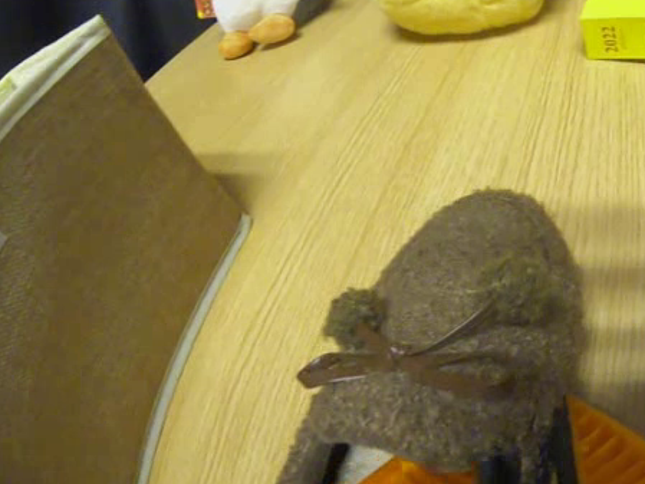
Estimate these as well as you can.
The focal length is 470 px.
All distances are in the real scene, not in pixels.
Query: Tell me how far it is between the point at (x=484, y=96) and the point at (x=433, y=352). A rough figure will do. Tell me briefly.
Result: Close to 249 mm.
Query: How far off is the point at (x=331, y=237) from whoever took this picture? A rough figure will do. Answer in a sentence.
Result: It's 279 mm away.
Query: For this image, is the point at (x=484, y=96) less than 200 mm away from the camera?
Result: No.
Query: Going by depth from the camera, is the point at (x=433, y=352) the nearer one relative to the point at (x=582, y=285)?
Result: Yes.
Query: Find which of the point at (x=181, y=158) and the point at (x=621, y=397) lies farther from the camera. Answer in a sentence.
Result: It would be the point at (x=181, y=158).
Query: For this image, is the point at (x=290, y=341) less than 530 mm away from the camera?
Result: Yes.
